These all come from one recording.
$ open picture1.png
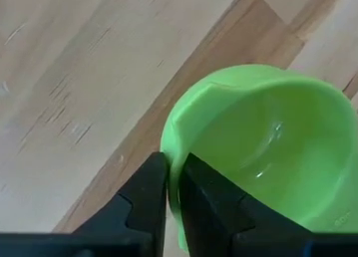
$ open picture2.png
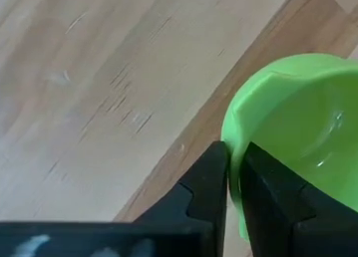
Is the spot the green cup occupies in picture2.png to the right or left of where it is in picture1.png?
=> right
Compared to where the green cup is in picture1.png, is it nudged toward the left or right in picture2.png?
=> right
